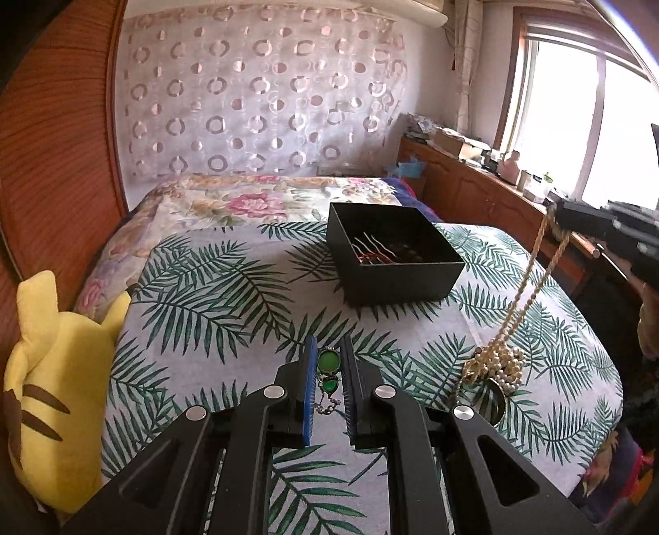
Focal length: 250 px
| the green-stone earring at x=328, y=362 depth value | 118 mm. |
| camera-to-palm-leaf bedcover at x=231, y=287 distance | 257 mm. |
| the open black box at x=396, y=254 camera distance | 316 mm. |
| nearer to lens (pixel x=203, y=123 / pixel x=368, y=101) | Pixel x=203, y=123. |
